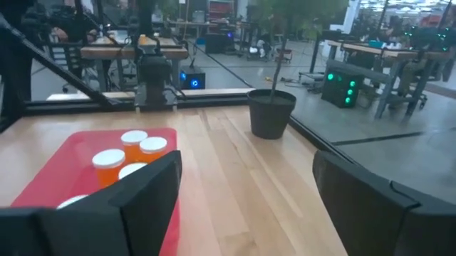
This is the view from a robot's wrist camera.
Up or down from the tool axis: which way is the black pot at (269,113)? Down
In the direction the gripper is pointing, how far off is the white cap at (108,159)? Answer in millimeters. 208 mm
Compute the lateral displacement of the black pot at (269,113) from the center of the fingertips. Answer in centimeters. 8.5 cm right
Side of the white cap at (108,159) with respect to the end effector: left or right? Left
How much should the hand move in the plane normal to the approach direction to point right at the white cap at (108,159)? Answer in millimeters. 188 mm left; 110 mm down
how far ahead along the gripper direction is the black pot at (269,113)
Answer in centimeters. 41.2 cm
